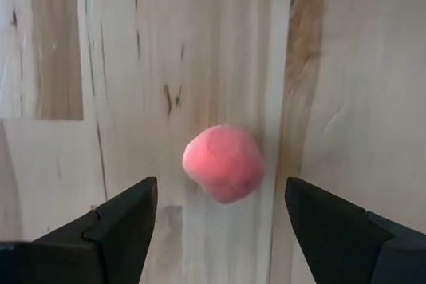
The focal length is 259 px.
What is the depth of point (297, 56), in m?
0.12
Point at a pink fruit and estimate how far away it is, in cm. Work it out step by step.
Location: (224, 162)
Edges: (200, 133), (250, 192)
Size in the image = sqrt((250 - 200)^2 + (192 - 133)^2) = 77 px
Actual size: about 3.3 cm
Depth = focal length * actual size / size in the image = 259 * 3.3 / 77 = 11.1 cm
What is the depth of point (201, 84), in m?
0.12
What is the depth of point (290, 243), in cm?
13.5
